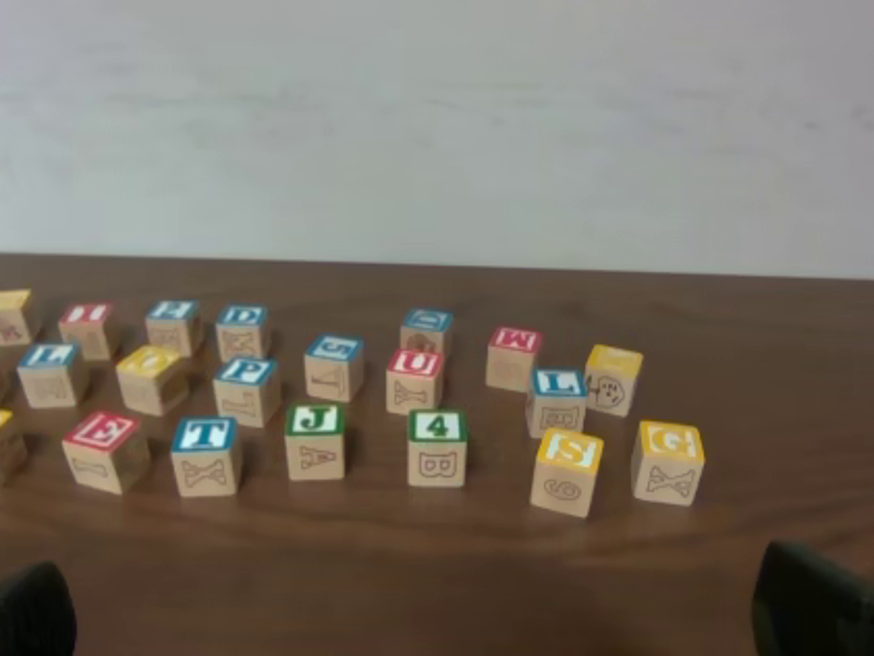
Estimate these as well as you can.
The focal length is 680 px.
How far should I advance the hand so its fingertips are level with the small wooden cube @ x=669, y=453? Answer in a sentence.
In the gripper's forward direction, the gap from the tips to the small wooden cube @ x=669, y=453 measures 21.9 cm.
how far till the fingertips are even with the yellow block @ x=567, y=449
Answer in a sentence.
Along the gripper's pointing direction, the yellow block @ x=567, y=449 lies ahead of the fingertips by 22.2 cm.
What lateral offset separates the yellow block @ x=567, y=449 from the gripper's fingertips? Answer in a sentence.
To line the gripper up with the yellow block @ x=567, y=449, it needs to move 8.4 cm to the right.
